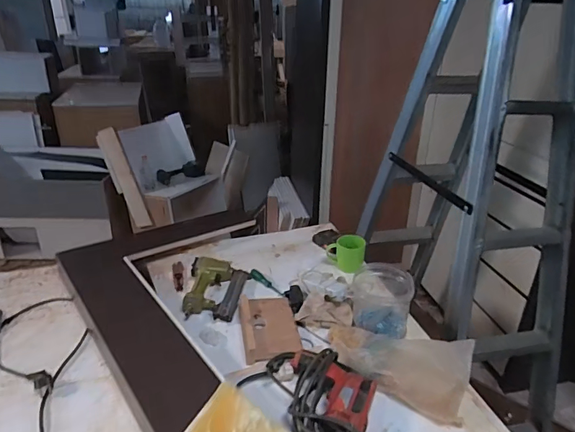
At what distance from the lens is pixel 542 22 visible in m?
1.362

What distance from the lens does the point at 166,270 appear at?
1351 millimetres

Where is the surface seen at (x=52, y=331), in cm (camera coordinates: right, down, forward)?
(-61.4, 30.1, 111.6)

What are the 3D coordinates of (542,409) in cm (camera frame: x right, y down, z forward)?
(94.2, 71.3, 150.6)

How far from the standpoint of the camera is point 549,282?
132.2 cm

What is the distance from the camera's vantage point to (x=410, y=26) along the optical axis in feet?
6.931

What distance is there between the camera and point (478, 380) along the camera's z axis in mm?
2212

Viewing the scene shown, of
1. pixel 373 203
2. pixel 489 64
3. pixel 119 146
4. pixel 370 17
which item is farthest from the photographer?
pixel 119 146

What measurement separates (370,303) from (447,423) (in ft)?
1.095

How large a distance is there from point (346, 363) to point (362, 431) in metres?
0.181

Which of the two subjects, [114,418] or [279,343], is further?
[279,343]

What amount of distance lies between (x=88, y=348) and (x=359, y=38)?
6.280 ft

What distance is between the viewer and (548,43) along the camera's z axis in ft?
4.457

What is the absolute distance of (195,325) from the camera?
110.2 centimetres

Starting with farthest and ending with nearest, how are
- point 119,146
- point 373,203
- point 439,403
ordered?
point 119,146, point 373,203, point 439,403

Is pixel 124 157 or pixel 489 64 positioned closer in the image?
pixel 489 64

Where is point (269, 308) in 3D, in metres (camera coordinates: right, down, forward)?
(-0.047, 0.249, 1.124)

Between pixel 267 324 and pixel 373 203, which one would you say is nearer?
pixel 267 324

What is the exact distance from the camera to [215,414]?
36.4cm

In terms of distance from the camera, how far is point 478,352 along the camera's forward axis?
216.9cm

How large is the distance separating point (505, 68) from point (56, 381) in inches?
52.37

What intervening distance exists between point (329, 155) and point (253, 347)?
1.688 m

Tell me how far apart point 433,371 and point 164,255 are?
3.106ft
